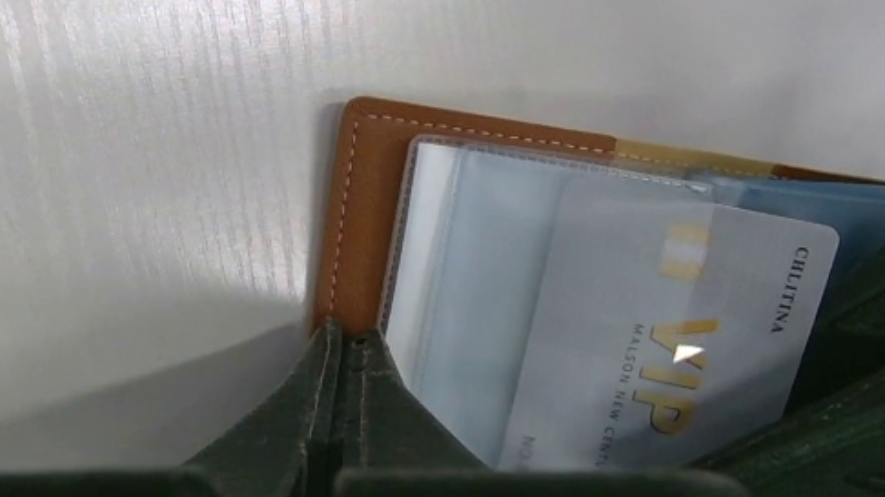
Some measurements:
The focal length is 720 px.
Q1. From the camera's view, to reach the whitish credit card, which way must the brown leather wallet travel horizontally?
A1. right

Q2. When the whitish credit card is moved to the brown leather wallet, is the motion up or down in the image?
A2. up

